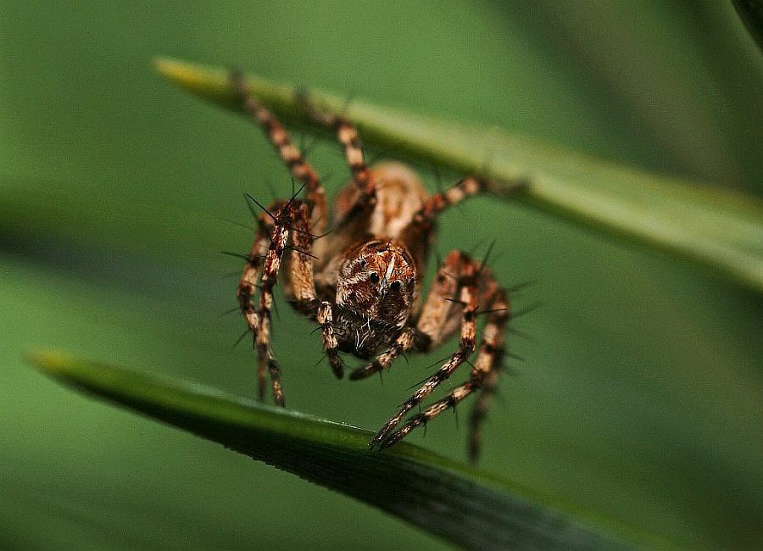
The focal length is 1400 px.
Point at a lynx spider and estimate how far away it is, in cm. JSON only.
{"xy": [373, 275], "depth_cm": 4.1}
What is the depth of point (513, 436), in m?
0.05
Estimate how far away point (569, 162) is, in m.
0.04
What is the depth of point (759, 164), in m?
0.05
